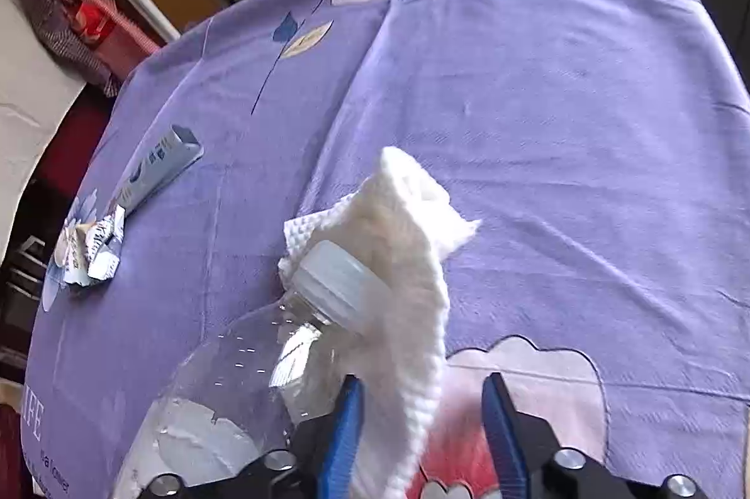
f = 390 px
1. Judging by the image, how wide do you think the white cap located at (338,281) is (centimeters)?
1.9 cm
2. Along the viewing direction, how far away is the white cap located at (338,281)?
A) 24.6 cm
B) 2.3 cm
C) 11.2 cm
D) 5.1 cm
C
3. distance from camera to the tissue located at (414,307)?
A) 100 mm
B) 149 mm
A
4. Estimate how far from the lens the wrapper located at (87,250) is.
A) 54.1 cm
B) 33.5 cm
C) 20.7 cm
C
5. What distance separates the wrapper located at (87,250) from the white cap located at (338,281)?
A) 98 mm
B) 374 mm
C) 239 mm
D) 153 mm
C
